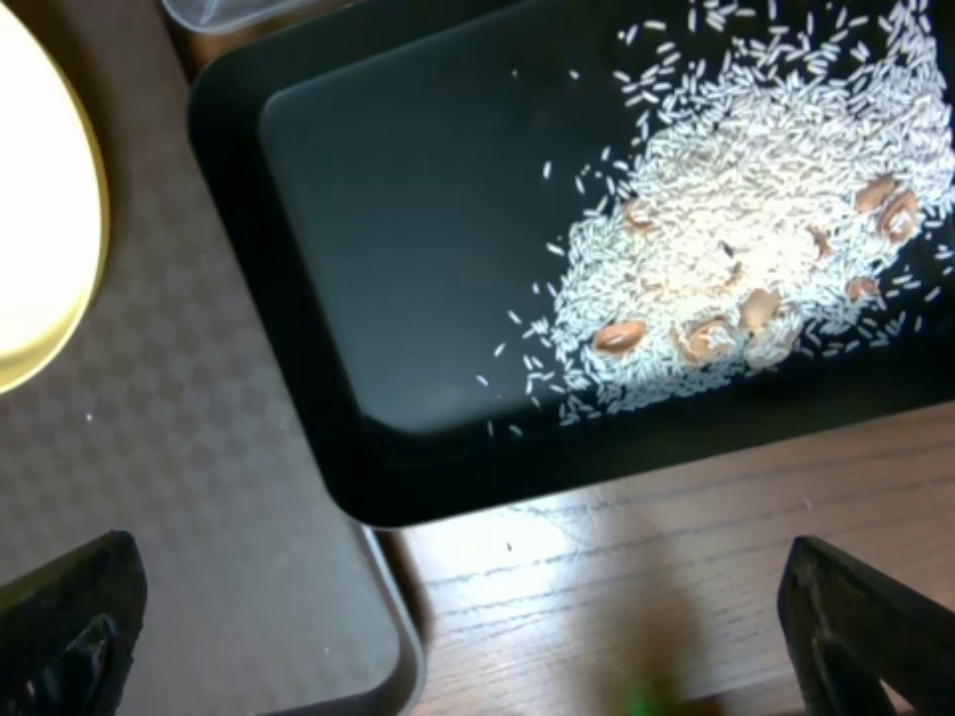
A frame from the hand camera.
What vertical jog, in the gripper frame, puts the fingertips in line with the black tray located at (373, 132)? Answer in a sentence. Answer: That's 0.046 meters up, gripper frame.
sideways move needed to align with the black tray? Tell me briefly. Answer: Probably 0.033 meters to the left.
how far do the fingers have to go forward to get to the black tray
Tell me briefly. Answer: Estimated 0.196 meters.
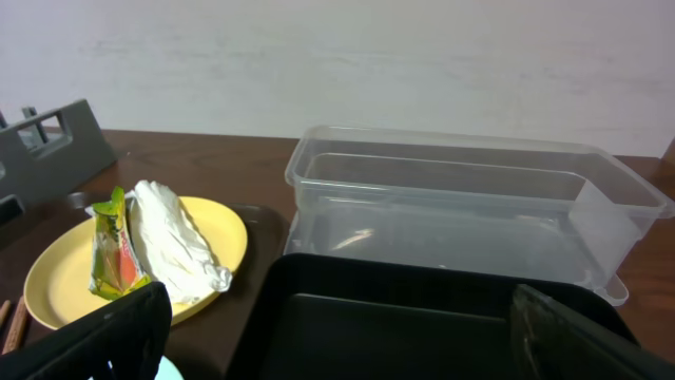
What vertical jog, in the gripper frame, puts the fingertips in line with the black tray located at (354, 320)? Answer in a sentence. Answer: That's 0.150 meters down, gripper frame.
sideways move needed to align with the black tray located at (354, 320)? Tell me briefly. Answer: Probably 0.016 meters to the right.
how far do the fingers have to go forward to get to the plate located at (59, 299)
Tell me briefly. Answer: Estimated 0.152 meters.
